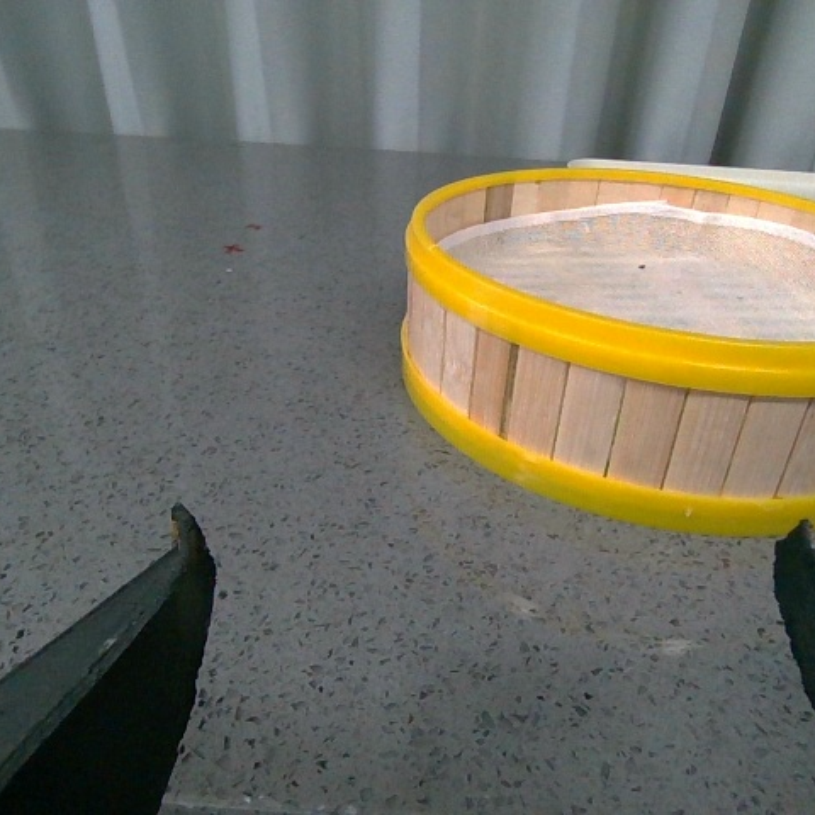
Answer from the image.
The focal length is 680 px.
Along the line the hand is pointing, how far ahead of the fingertips does the wooden steamer basket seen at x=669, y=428 lie? Give it in cm. Just the number.
=> 9.6
How far left or right of the fingertips is the wooden steamer basket? Give it in cm. Just the number. Use signs: + is right.
=> 6.4
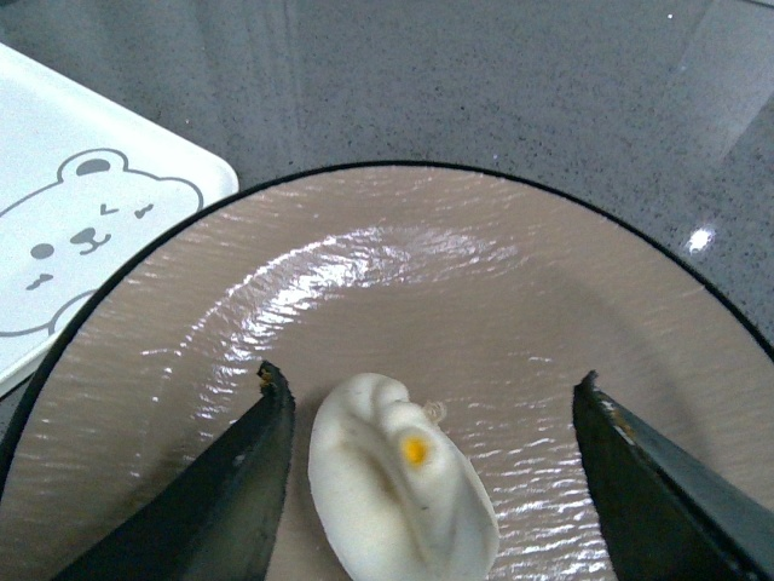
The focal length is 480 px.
Along the line the hand is pointing, how far ahead of the fingertips does the plate seen at x=463, y=283 lie? Give it in cm. Just the number.
=> 8.9
How far left or right of the fingertips is the plate seen at x=463, y=283? Give it in cm. Just the number. Positive means right.
=> 2.2
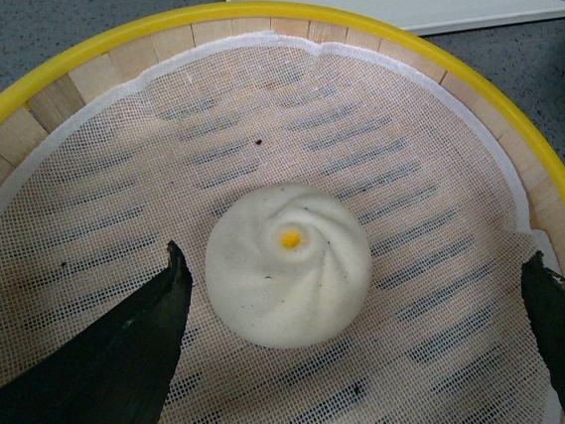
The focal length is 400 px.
Along the line the hand is pointing, how far ahead of the fingertips does the wooden steamer basket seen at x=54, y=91 lie? Give it in cm. Just the number.
=> 6.6
How far left or right of the fingertips is the wooden steamer basket? Give it in cm. Just the number. Positive means right.
=> -10.6
